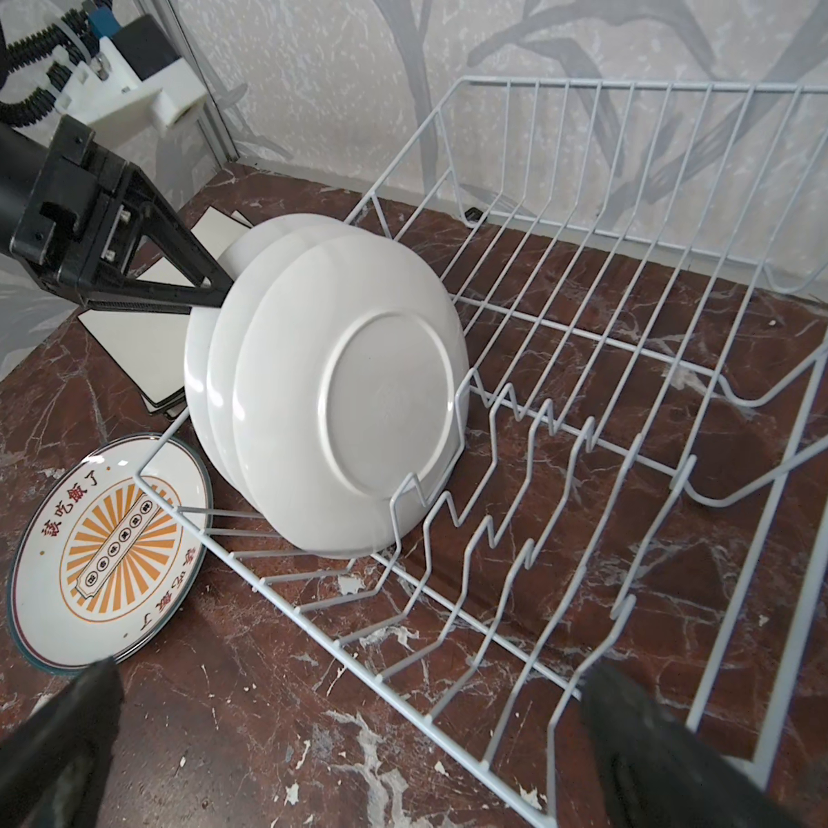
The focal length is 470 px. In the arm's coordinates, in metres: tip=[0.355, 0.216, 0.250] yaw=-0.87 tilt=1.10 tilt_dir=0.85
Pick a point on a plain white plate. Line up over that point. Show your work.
Plain white plate: at (350, 418)
Where the gripper would land: (452, 735)
Error right in the image ≈ -0.028 m
Error up in the image ≈ 0.144 m
Image right, in the arm's axes = (cos(yaw), sin(yaw)) = (cos(-0.87), sin(-0.87)) = (0.645, -0.764)
Image up, in the arm's axes = (-sin(yaw), cos(yaw)) = (0.764, 0.645)
Move = error right × image right + error up × image up = -0.028 × (0.645, -0.764) + 0.144 × (0.764, 0.645) = (0.092, 0.114) m
New position = tip + move = (0.355, 0.216) + (0.092, 0.114) = (0.447, 0.330) m
Distance to move = √(0.092² + 0.114²) = 0.146 m
Lined up before the move (within 0.02 m)? 0.146 ≥ 0.02, so no
